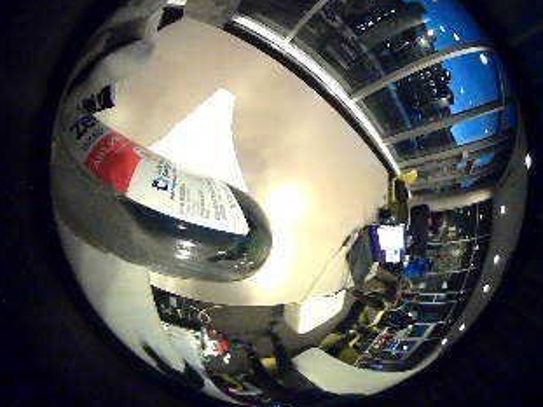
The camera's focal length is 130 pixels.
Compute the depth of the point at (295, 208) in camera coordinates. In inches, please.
Looks like 17.7 inches.
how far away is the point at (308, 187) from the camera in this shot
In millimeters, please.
It's 474 millimeters away.
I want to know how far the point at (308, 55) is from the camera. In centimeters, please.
The camera is 92.3 centimeters from the point at (308, 55).
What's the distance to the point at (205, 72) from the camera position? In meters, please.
Roughly 0.271 meters from the viewpoint.
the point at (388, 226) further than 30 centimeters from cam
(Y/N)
Y
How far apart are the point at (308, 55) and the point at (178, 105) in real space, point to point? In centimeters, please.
Best guess: 185.4 centimeters.
